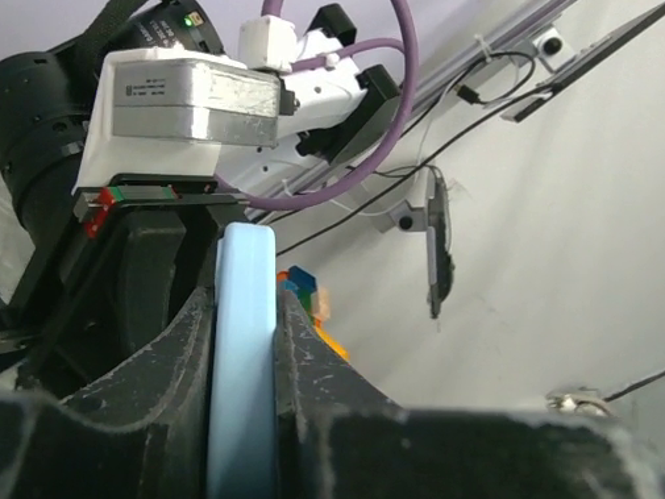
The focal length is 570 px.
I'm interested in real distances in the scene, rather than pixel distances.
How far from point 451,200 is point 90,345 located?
1140 mm

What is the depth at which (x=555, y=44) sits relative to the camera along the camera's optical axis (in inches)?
31.73

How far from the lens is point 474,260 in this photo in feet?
4.821

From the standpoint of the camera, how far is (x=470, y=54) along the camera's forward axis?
81.7 centimetres

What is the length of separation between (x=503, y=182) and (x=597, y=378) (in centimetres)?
123.1

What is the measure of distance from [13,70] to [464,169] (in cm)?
107.3

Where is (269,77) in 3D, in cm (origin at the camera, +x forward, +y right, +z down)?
(18.1, -2.1, -5.6)

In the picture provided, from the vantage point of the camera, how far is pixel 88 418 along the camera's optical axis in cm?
6.7

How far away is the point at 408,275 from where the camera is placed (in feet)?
4.719

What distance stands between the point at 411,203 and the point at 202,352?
922 mm

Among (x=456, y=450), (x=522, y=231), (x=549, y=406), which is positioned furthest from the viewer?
(x=549, y=406)

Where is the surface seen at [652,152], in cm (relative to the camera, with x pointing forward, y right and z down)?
(134.7, 71.8, -22.2)

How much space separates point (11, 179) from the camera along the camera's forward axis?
0.758 feet

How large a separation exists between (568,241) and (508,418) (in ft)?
5.235

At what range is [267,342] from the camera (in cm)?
11.0

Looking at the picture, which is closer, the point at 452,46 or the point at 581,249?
the point at 452,46

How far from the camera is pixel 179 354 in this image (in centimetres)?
9.4

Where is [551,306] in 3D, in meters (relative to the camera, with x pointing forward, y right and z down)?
(1.730, 0.630, 0.163)

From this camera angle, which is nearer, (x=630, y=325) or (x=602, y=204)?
(x=602, y=204)

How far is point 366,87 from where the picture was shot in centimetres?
43.0

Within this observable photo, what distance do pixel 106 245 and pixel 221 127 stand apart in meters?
0.061

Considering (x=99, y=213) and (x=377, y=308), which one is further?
(x=377, y=308)

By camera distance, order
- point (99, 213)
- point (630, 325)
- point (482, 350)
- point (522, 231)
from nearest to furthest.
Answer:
point (99, 213)
point (522, 231)
point (482, 350)
point (630, 325)
